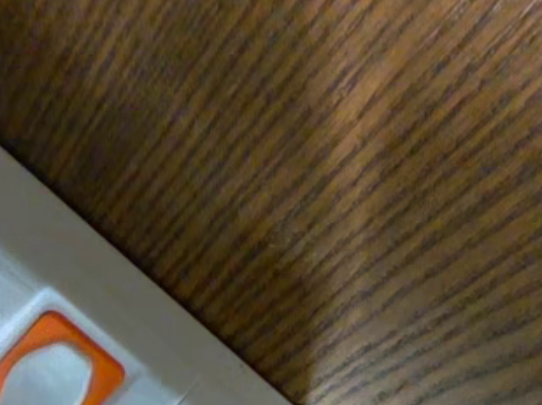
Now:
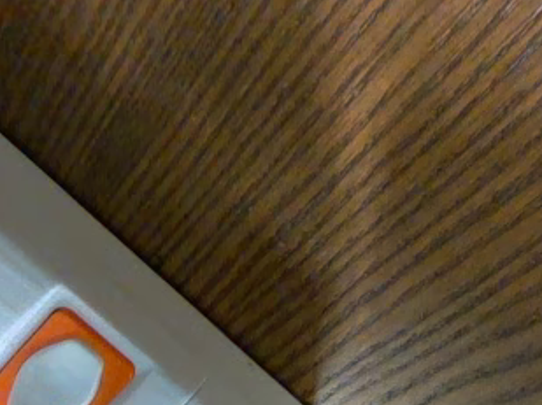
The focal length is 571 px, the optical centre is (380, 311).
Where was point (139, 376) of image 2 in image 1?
[129, 378]
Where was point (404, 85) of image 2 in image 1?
[392, 85]
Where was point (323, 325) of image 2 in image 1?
[314, 326]
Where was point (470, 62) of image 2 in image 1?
[458, 62]
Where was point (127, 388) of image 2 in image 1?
[117, 391]
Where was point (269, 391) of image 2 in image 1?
[260, 393]
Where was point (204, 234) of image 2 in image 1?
[194, 235]
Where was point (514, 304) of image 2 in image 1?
[505, 304]
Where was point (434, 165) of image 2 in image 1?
[423, 166]
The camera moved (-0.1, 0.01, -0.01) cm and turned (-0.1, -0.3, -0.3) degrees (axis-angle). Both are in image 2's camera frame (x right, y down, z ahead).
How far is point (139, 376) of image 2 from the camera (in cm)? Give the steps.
Same point in image 1: (129, 378)
Lens distortion: small
With the camera's turn undone = (129, 378) rotated by (0.1, 0.3, 0.3) degrees = (132, 376)
Parallax in x = 132 - 139 = -7 px, too small to triangulate
Estimated depth ≈ 8.9 cm
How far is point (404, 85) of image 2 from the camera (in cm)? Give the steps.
Same point in image 1: (392, 85)
Lens distortion: small
With the camera's turn undone = (392, 85) rotated by (0.1, 0.3, 0.3) degrees = (396, 84)
Parallax in x = 396 - 404 = -8 px, too small to triangulate
Estimated depth ≈ 8.0 cm
